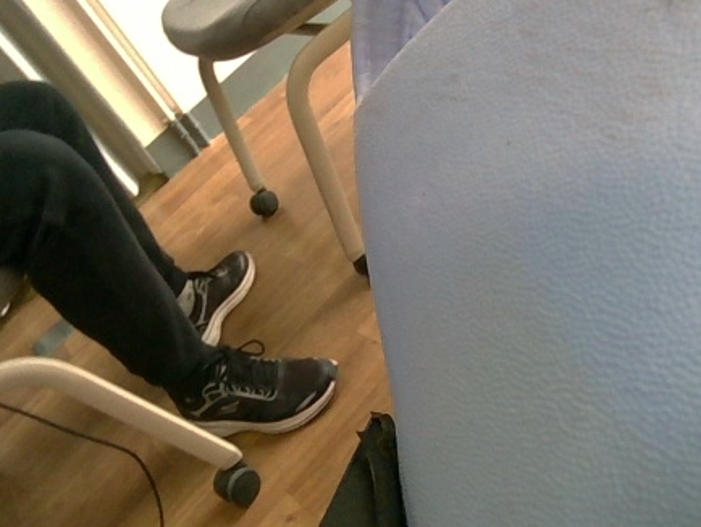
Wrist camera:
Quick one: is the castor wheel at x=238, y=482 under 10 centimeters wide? Yes.
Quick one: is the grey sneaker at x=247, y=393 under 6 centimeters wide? No.
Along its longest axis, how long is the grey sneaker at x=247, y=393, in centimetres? 17.7
